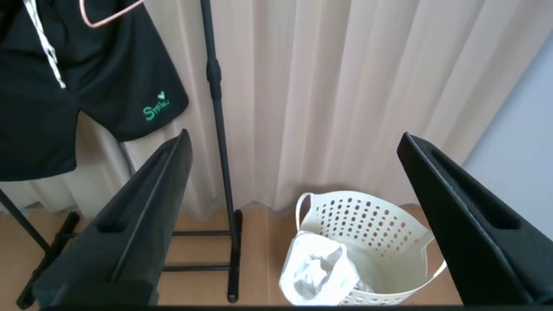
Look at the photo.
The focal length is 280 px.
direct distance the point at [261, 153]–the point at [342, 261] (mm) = 538
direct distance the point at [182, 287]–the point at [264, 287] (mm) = 315
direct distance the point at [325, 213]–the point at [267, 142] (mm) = 352
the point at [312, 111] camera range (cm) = 103.5
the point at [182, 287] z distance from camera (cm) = 108.4
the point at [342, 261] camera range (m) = 0.817
